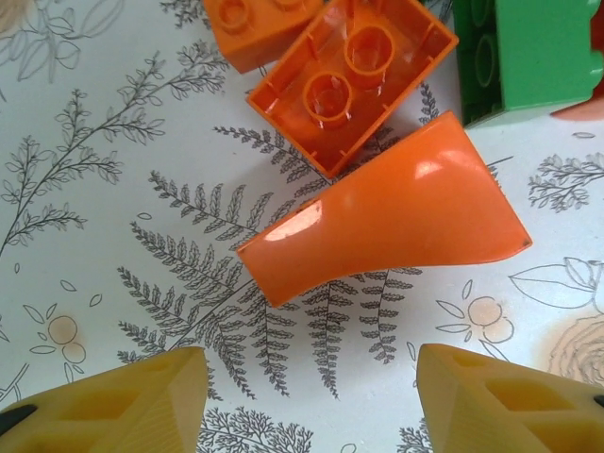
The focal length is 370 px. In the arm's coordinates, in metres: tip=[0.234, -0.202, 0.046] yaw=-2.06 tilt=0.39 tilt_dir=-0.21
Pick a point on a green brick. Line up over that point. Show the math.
Green brick: pixel (528, 57)
Spot straight below the gripper: (322, 317)
Gap right in the image ≈ 0.050 m
Gap up in the image ≈ 0.073 m
Image right, in the arm's axes = (cos(yaw), sin(yaw)) = (cos(-2.06), sin(-2.06)) = (-0.470, -0.883)
Image up, in the arm's axes = (-sin(yaw), cos(yaw)) = (0.883, -0.470)
Move = gap right × image right + gap up × image up = 0.050 × (-0.470, -0.883) + 0.073 × (0.883, -0.470) = (0.041, -0.078) m
New position = tip + move = (0.234, -0.202) + (0.041, -0.078) = (0.275, -0.280) m
Distance to move = √(0.041² + (-0.078)²) = 0.088 m
Lined up before the move (within 0.02 m)? 0.088 ≥ 0.02, so no
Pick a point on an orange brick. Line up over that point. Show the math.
Orange brick: pixel (349, 79)
Spot straight below the gripper: (322, 317)
Gap right in the image ≈ 0.010 m
Gap up in the image ≈ 0.075 m
Image right, in the arm's axes = (cos(yaw), sin(yaw)) = (cos(-2.06), sin(-2.06)) = (-0.470, -0.883)
Image up, in the arm's axes = (-sin(yaw), cos(yaw)) = (0.883, -0.470)
Move = gap right × image right + gap up × image up = 0.010 × (-0.470, -0.883) + 0.075 × (0.883, -0.470) = (0.062, -0.044) m
New position = tip + move = (0.234, -0.202) + (0.062, -0.044) = (0.296, -0.246) m
Distance to move = √(0.062² + (-0.044)²) = 0.076 m
Lined up before the move (within 0.02 m)? 0.076 ≥ 0.02, so no
